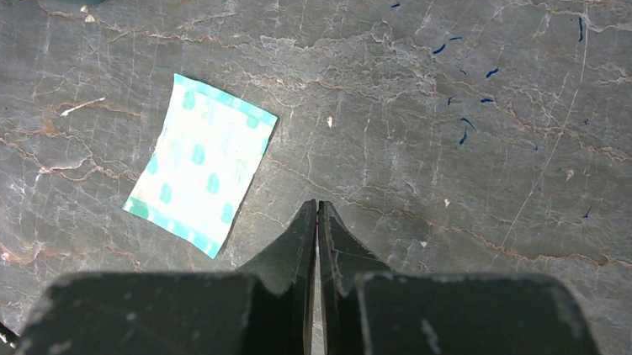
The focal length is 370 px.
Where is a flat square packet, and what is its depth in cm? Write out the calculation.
Position in the image: (201, 164)
Opposite edges: (168, 230), (228, 93)
Size in the image = √((228 - 168)² + (230 - 93)²) = 150 px
Physical size ≈ 8.8 cm
Distance = focal length · physical size / size in the image = 370 · 8.8 / 150 = 21.7 cm
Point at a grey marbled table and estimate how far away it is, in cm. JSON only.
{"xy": [470, 173], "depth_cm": 18.0}
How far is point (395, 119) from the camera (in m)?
0.19
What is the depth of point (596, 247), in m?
0.17
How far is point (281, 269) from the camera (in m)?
0.08
